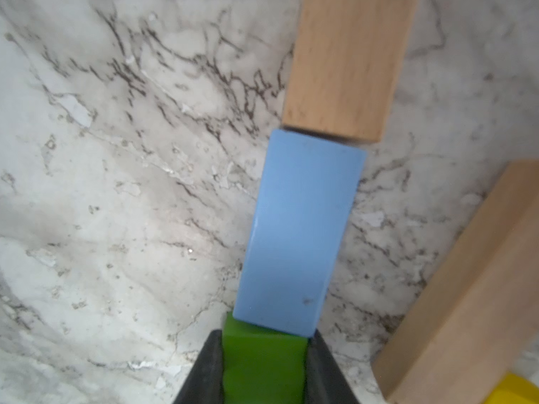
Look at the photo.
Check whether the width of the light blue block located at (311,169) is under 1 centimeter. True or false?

false

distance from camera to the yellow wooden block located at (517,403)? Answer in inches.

3.2 inches

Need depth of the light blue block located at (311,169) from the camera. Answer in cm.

7.1 centimeters

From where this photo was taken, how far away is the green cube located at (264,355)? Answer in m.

0.082 meters

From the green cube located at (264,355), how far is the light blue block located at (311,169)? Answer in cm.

6.1 centimeters

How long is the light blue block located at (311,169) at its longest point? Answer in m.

0.060 meters

